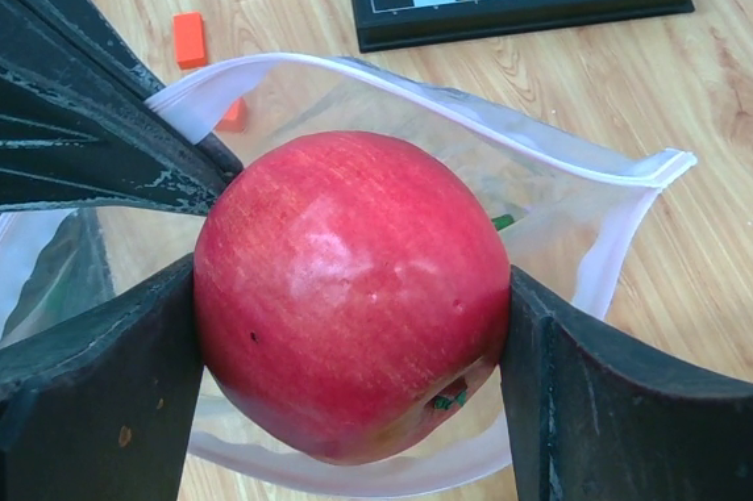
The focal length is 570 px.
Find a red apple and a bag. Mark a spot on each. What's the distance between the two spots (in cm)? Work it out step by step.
Red apple: pixel (352, 262), depth ≈ 10.8 cm
Bag: pixel (535, 154), depth ≈ 12.1 cm
Difference across the image ≈ 4.4 cm
Depth difference = 12.1 − 10.8 = 1.3 cm
Total distance = √(difference across the image² + depth difference²) = √(4.4² + 1.3²) = 4.6 cm
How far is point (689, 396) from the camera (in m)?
0.06
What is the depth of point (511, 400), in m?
0.12
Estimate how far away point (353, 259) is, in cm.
10.8
